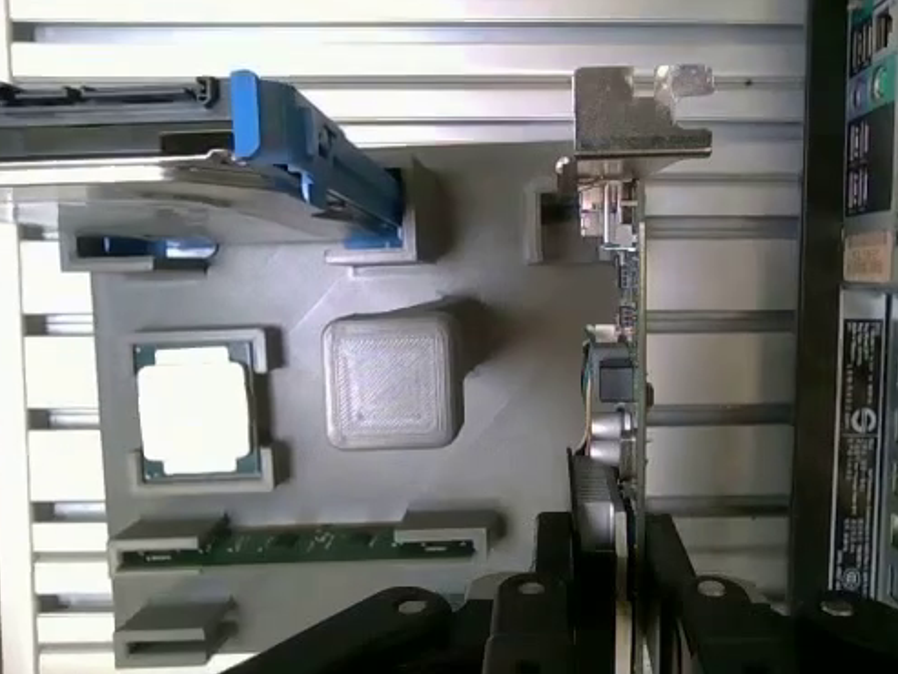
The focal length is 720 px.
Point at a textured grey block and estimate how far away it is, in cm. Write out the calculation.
Location: (394, 379)
Edge pixels: (325, 381), (464, 376)
Size in pixels = √((464 − 325)² + (381 − 376)²) = 139 px
True size ≈ 3.0 cm
Distance from the camera = focal length × true size ÷ size in pixels = 720 × 3.0 ÷ 139 = 15.5 cm
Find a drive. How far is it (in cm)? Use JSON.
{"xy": [132, 163], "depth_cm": 13.7}
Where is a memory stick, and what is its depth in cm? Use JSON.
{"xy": [297, 543], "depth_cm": 28.4}
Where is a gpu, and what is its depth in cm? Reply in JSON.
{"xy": [622, 363], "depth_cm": 14.7}
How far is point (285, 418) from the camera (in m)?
0.292
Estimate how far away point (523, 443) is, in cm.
29.6
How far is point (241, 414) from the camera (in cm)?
27.8
